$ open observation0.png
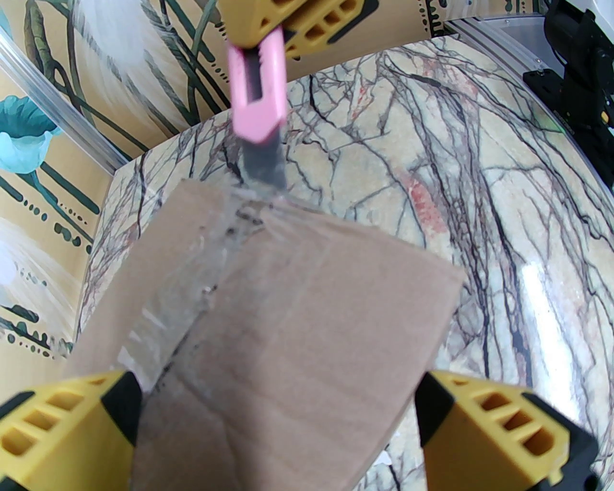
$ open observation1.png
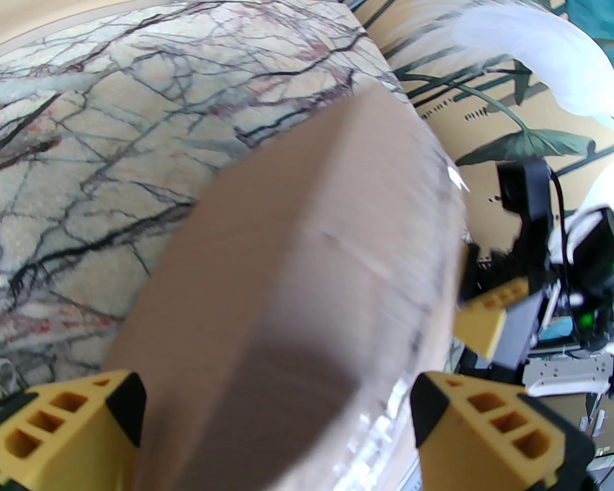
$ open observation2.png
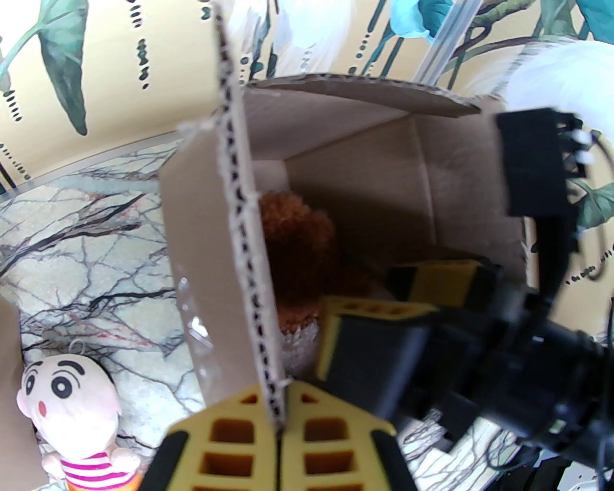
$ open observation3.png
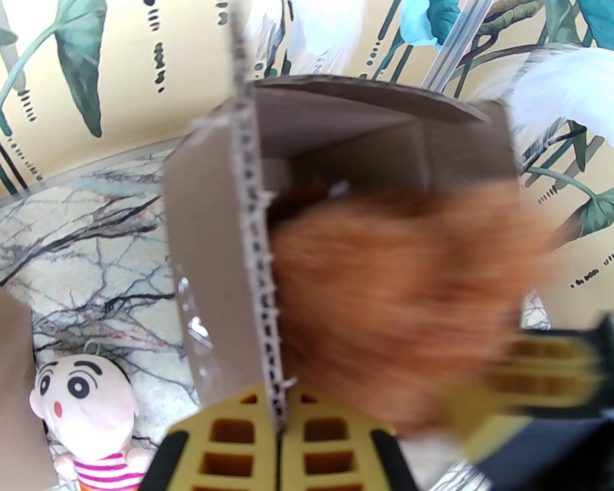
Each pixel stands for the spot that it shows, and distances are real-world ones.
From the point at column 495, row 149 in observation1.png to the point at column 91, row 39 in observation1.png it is 70 centimetres.
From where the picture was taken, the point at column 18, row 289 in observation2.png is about 30 centimetres away.
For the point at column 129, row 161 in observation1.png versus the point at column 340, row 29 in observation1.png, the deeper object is the point at column 340, row 29 in observation1.png.
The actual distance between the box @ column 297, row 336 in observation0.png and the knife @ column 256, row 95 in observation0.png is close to 10 centimetres.
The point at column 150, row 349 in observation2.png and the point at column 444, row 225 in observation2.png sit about 31 centimetres from each other.
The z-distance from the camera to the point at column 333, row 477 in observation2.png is 5 centimetres.
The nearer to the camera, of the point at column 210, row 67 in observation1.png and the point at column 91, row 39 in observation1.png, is the point at column 91, row 39 in observation1.png.
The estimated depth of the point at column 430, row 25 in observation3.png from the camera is 45 centimetres.
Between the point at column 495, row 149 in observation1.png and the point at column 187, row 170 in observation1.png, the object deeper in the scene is the point at column 495, row 149 in observation1.png.
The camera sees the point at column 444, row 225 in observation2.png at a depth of 19 centimetres.
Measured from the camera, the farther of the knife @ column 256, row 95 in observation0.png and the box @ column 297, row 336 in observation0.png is the knife.
